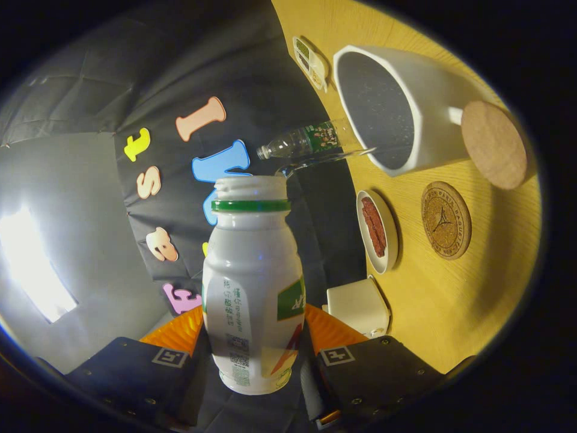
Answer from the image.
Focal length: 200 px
**Which one's nearer, point 281,273 or point 333,172? Reply in plain English.**
In the depth comparison of point 281,273 and point 333,172, the closer one is point 281,273.

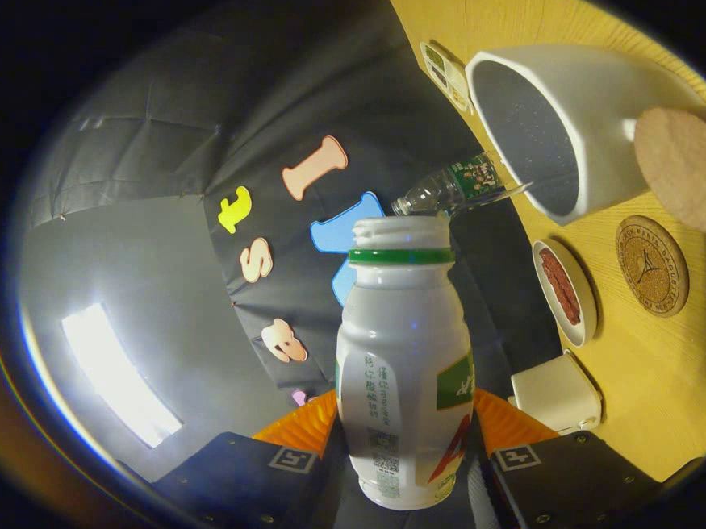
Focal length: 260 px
**Which one's nearer, point 388,437 or point 581,244? Reply in plain English.**
In the depth comparison of point 388,437 and point 581,244, the closer one is point 388,437.

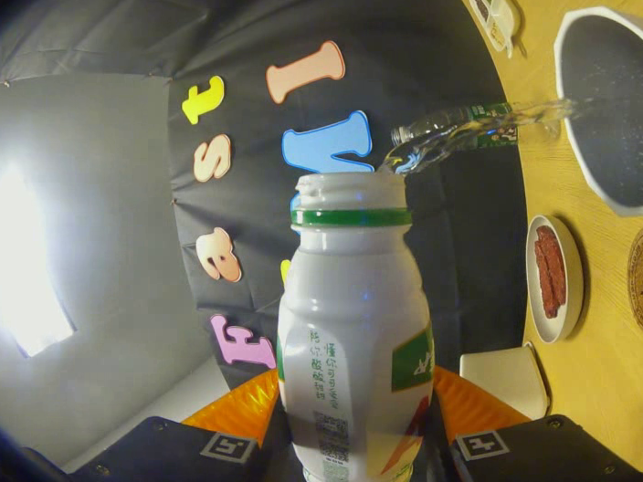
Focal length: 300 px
**Which one's nearer, point 302,72 or point 336,310? Reply in plain English.**
In the depth comparison of point 302,72 and point 336,310, the closer one is point 336,310.

